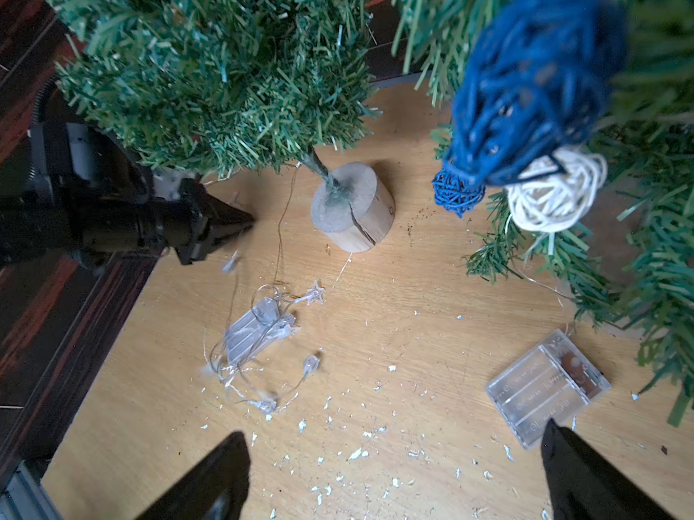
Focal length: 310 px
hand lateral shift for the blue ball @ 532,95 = 2.1cm to the right
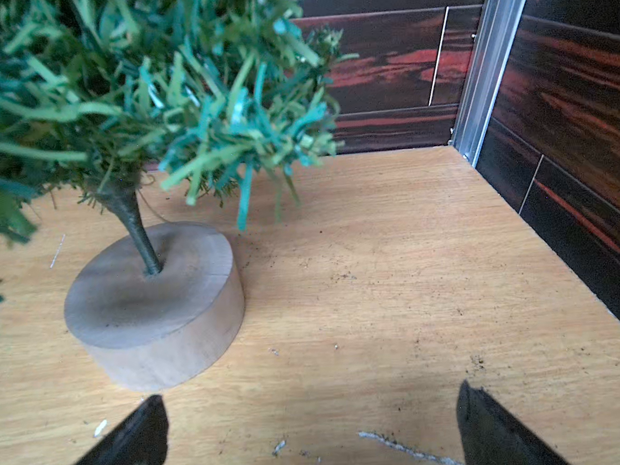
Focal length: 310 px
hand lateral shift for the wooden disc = 9.3cm to the left
